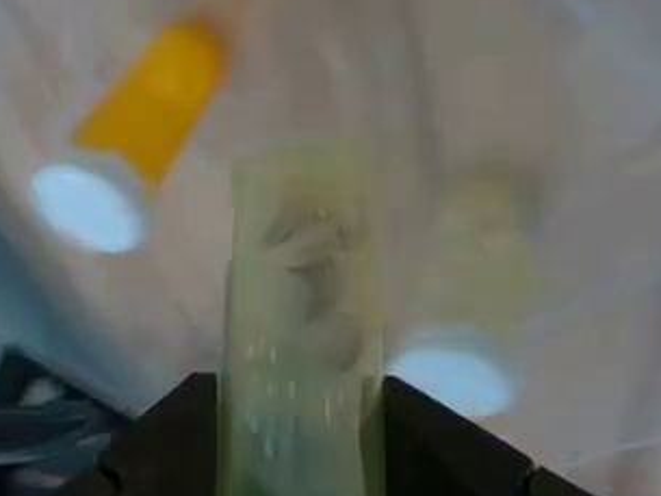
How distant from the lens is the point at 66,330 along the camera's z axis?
1.023 feet

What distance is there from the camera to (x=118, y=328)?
30.7 cm

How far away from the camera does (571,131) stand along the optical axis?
18.5 cm

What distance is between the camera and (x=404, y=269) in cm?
23.2

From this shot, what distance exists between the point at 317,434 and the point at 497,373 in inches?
2.99

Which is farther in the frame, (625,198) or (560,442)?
(560,442)

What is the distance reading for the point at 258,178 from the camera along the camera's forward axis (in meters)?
0.106

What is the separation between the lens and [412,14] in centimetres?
17.1

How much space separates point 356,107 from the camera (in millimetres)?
193

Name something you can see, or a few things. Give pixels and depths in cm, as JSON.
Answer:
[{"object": "bottle", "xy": [297, 406], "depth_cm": 9.4}]

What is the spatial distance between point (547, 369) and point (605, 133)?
100 mm

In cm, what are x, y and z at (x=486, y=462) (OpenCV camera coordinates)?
(1.7, 2.3, 7.7)

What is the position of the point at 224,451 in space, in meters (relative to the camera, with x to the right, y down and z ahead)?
(-0.014, 0.028, 0.093)

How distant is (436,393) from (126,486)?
0.108 meters

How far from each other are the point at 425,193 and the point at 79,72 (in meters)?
0.109

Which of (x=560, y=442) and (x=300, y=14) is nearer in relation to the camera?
(x=300, y=14)

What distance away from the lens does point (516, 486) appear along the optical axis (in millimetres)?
71

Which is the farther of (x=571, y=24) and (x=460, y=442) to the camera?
(x=571, y=24)
